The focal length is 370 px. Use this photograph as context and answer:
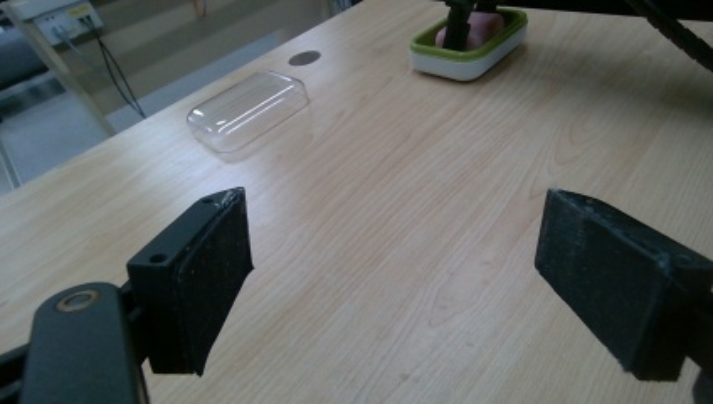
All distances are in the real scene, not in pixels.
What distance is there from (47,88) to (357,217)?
3220 millimetres

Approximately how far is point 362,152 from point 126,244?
233mm

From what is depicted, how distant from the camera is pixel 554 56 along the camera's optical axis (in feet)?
1.391

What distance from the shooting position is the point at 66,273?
0.316 metres

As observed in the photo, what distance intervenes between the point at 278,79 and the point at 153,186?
7.89 inches

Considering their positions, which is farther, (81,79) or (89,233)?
(81,79)

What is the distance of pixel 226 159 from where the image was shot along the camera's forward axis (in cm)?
39.6

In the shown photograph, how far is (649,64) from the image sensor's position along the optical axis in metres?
0.376

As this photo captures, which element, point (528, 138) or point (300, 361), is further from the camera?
point (528, 138)

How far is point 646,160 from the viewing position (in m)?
0.282

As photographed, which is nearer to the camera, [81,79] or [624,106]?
[624,106]

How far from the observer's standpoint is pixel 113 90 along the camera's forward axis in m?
1.486

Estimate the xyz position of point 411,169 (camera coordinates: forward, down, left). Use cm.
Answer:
(32.7, -2.9, -5.0)

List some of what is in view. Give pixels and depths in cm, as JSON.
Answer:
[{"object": "soap", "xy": [476, 26], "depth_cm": 40.2}, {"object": "lid", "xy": [248, 108], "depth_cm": 43.3}, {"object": "dish", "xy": [470, 53], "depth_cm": 38.0}]

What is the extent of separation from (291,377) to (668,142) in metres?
0.337

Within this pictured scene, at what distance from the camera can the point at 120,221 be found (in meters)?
0.354

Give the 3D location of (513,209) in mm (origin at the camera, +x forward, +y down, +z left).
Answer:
(272, 6, -119)

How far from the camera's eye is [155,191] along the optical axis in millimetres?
378
